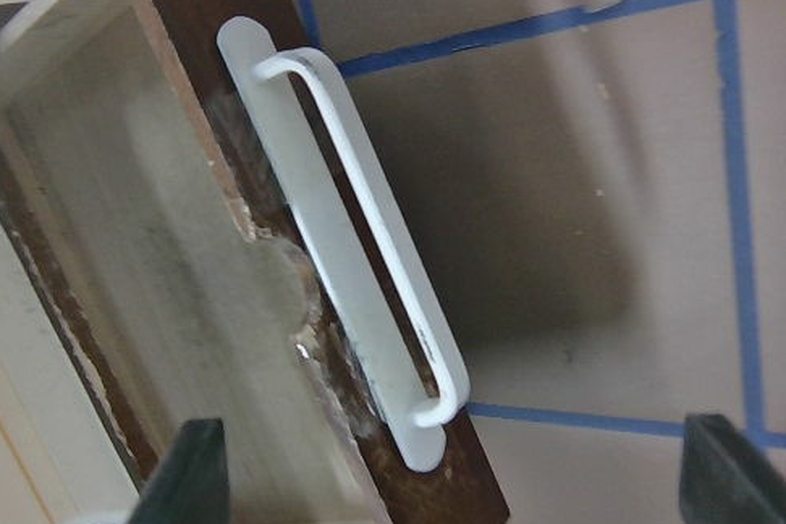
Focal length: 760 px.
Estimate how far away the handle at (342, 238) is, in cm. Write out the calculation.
True size ≈ 3.8 cm
Edge pixels: (309, 253), (400, 214)
Apparent size = √((400 - 309)² + (253 - 214)²) = 99 px
Depth = focal length · true size / apparent size = 760 · 3.8 / 99 = 29.2 cm
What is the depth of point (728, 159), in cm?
36.2
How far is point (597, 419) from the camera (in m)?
0.458
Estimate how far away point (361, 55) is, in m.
0.455
